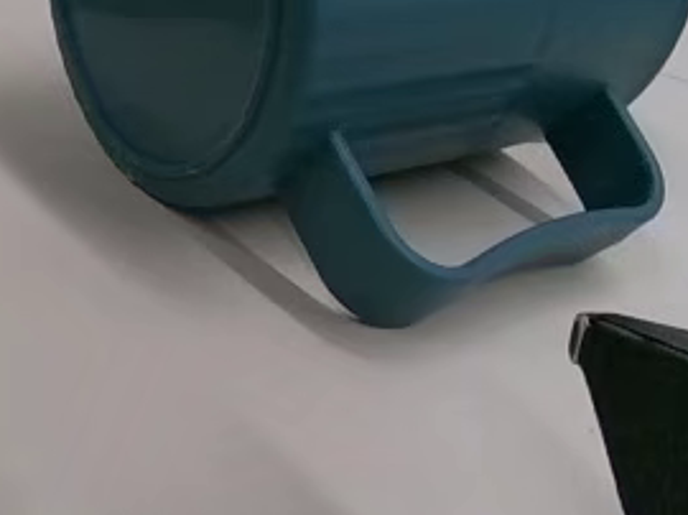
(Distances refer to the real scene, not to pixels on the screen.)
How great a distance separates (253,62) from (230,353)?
0.048 meters

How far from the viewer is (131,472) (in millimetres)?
137

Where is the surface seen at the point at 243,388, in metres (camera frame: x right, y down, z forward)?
(-0.016, 0.021, 0.159)

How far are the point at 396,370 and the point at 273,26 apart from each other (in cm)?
6.1

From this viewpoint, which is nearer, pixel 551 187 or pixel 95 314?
pixel 95 314

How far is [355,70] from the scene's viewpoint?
0.165 meters

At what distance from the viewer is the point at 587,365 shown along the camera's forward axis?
10.8 cm

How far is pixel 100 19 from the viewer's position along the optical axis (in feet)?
0.625

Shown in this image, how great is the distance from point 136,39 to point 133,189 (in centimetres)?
3.3

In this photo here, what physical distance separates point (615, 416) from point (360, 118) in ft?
0.283

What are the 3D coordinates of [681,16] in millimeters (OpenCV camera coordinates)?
(67, -49, 216)

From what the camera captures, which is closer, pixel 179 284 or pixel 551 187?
pixel 179 284

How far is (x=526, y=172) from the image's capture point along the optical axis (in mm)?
251

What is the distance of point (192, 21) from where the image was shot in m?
0.174

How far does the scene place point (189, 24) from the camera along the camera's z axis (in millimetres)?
175

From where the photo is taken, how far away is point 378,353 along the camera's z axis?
17.7 centimetres

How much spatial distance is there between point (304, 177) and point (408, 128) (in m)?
0.022

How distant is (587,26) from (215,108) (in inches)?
2.83

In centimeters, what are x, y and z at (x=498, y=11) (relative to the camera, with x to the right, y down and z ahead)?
(2.6, -4.2, 17.9)

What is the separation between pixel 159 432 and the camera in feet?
0.479
